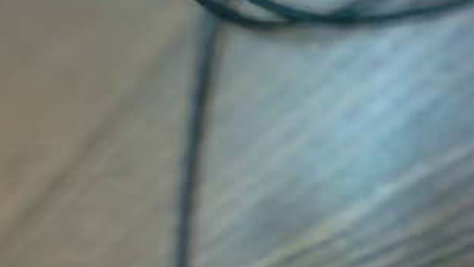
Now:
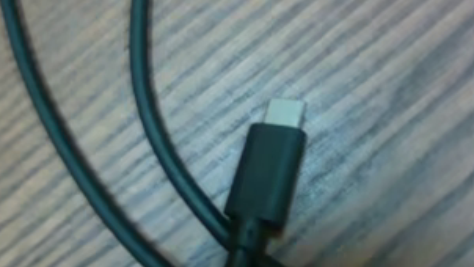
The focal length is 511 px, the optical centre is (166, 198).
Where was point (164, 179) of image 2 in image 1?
out of view
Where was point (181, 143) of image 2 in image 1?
out of view
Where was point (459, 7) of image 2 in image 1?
out of view
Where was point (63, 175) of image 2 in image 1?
out of view
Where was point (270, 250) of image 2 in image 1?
out of view
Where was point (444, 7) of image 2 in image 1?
out of view
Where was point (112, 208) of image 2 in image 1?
out of view
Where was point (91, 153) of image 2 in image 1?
out of view
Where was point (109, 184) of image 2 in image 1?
out of view
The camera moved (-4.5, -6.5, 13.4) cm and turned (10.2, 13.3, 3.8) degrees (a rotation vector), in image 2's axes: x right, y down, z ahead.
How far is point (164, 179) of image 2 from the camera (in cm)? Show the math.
Same point in image 1: out of view, so can't triangulate
Estimated depth ≈ 11.8 cm
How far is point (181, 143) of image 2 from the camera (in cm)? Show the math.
Same point in image 1: out of view, so can't triangulate
Estimated depth ≈ 11.8 cm
